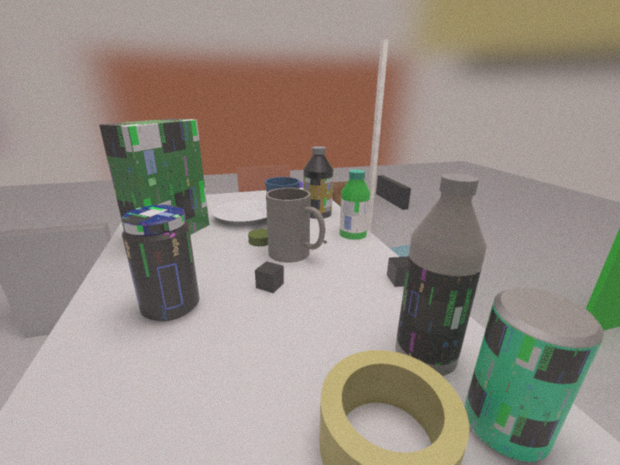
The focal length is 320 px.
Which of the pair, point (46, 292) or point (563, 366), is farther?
point (46, 292)

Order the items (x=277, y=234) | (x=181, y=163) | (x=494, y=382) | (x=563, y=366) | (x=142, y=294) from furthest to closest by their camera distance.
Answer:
1. (x=181, y=163)
2. (x=277, y=234)
3. (x=142, y=294)
4. (x=494, y=382)
5. (x=563, y=366)

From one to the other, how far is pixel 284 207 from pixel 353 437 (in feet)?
1.134

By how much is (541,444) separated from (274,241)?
0.403m

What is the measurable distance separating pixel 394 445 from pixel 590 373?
1755 mm

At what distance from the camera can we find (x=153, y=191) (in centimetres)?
54.8

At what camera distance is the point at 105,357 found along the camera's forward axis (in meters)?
0.348

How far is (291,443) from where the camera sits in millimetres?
265

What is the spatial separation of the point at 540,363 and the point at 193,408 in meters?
0.280

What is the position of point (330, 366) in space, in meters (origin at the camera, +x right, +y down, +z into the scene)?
(0.022, 0.141, 0.339)

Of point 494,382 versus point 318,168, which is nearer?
point 494,382

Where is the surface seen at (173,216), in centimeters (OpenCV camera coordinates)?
(-15.6, -1.8, 37.1)

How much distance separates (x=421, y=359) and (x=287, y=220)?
0.931ft

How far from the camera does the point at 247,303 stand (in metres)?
0.440

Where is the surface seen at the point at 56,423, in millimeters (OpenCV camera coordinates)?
(-218, 164, 279)

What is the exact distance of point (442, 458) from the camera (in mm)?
209

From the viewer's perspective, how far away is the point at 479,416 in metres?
0.263

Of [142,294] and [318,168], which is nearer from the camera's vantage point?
[142,294]

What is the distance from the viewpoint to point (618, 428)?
4.001 feet

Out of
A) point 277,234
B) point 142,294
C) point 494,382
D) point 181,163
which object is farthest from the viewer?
point 181,163

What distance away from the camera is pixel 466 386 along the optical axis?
31.8cm

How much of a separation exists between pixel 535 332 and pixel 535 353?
0.014 m

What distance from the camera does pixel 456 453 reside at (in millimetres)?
211
